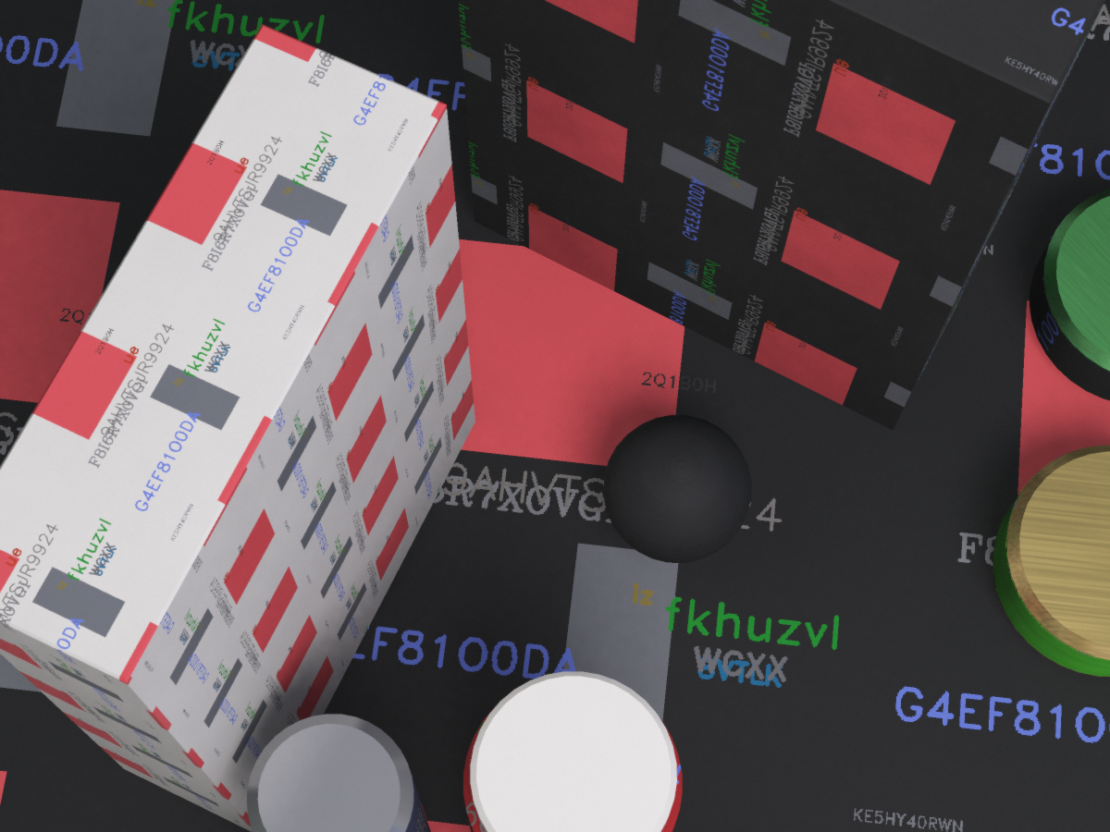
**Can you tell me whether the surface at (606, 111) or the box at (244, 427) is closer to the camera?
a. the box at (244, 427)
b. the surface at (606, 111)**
a. the box at (244, 427)

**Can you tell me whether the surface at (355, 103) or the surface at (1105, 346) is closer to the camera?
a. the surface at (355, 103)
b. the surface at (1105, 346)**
a. the surface at (355, 103)

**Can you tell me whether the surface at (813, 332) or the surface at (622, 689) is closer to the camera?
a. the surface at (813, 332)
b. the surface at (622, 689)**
b. the surface at (622, 689)

